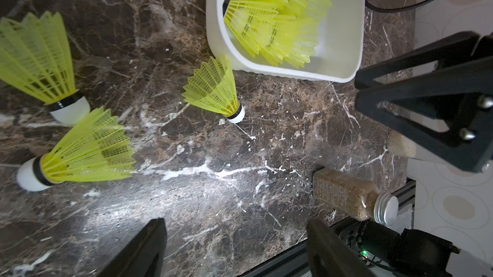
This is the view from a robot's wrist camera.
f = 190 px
Suppose a straight sweep across the picture passes the spice jar and then the shuttlecock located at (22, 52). Does it end on the right or left side?
Options: left | right
left
Suppose a leash fixed at the camera lets a toy go as far as the spice jar at most. Could the toy get to the shuttlecock?
Options: no | yes
yes
Ranking the objects by how close they appear to the image's bottom edge, closest first, does the spice jar rank above the shuttlecock?
Options: no | yes
yes
Should a rope on the spice jar be pulled rightwards to centre it in the frame?
Options: yes | no
no
A robot must reject the incorrect claim about distance to the camera. Which does it reject: the shuttlecock is nearer or the spice jar is nearer?
Options: the spice jar is nearer | the shuttlecock is nearer
the spice jar is nearer
Which way should the gripper move sideways to back away from the shuttlecock, right or left, from the camera's view?
Options: right | left
right
